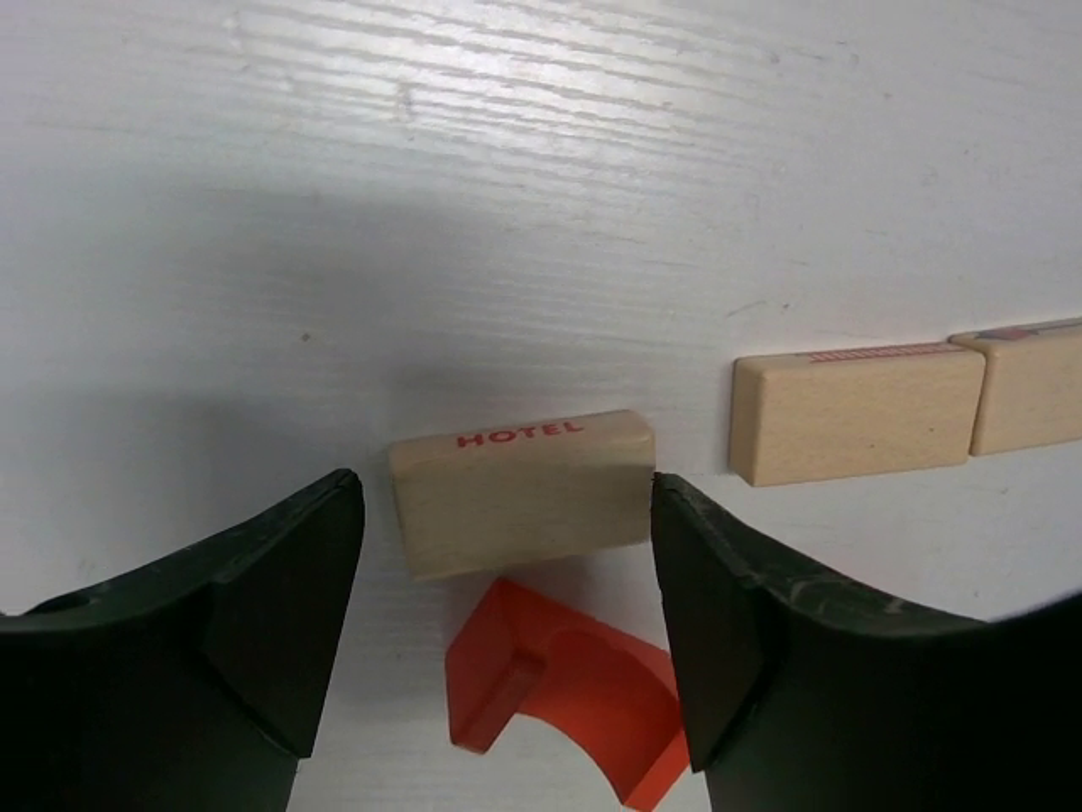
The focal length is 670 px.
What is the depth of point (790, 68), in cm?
14.2
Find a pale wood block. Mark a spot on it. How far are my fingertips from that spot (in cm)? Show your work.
Where the fingertips would meet: at (504, 487), depth ~ 14.9 cm
Pale wood block: at (550, 489), depth ~ 14.8 cm
Forward = object depth - fingertip depth = 14.8 - 14.9 = -0.1 cm
Right of the fingertips ~ 1.0 cm
Down from the fingertips ~ 0.0 cm
Straight-line distance = sqrt(forward**2 + right**2 + down**2) = sqrt((-0.1)**2 + 1.0**2 + 0.0**2) = 1.0 cm
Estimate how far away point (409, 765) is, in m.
0.19
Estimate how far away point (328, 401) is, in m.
0.15
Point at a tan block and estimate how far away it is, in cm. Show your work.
Pixel: (1032, 398)
Opposite edges: (1016, 327), (1034, 446)
Span in the image = sqrt((1034 - 1016)**2 + (446 - 327)**2) = 120 px
True span ~ 3.1 cm
Depth = focal length * true span / span in the image = 670 * 3.1 / 120 = 17.3 cm
